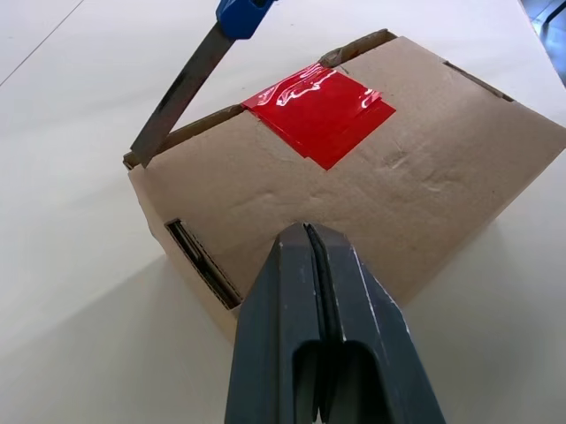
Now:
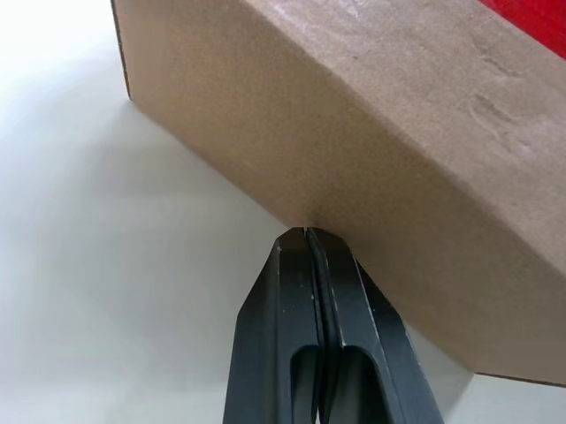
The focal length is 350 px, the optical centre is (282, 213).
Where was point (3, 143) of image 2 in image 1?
[126, 326]
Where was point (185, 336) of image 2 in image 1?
out of view
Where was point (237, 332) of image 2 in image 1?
on the gripper
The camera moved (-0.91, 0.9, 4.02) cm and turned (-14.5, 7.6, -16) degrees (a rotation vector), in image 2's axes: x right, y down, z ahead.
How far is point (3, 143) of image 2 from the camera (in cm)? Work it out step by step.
Same point in image 1: (126, 326)
Lens distortion: too large to triangulate
Depth by eye: about 9.9 cm
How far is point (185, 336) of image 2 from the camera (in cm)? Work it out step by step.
Same point in image 1: out of view, so can't triangulate
Depth by eye: about 9.3 cm
